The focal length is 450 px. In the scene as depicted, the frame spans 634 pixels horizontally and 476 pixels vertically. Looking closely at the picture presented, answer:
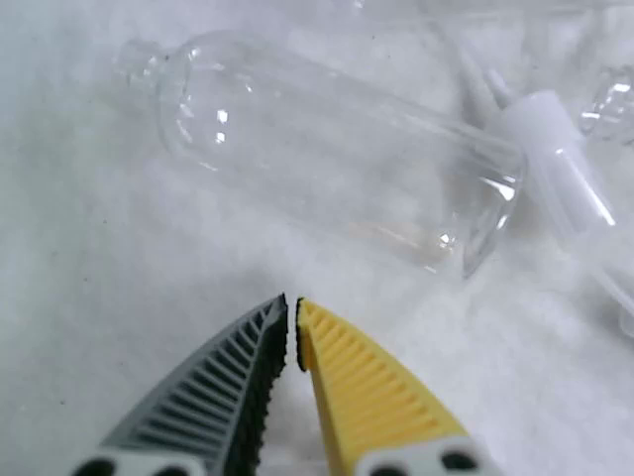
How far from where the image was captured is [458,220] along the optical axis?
14.1 centimetres

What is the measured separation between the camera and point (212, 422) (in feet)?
0.275

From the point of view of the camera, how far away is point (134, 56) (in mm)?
158

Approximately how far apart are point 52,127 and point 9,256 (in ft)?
0.151

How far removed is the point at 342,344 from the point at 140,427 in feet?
0.156

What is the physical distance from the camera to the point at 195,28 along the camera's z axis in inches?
6.22

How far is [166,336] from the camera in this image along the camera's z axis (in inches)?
5.58

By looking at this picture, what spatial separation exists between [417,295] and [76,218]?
0.114m

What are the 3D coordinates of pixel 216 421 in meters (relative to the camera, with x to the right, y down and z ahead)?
(-0.019, 0.034, 0.085)

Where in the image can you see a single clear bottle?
(327, 150)

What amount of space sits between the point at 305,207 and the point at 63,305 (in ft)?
0.277

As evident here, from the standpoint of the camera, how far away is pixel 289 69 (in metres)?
0.153

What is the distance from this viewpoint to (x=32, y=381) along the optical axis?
142 millimetres

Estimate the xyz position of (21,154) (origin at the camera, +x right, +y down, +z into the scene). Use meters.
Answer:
(-0.102, -0.029, 0.155)

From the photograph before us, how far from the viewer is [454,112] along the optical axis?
146 millimetres
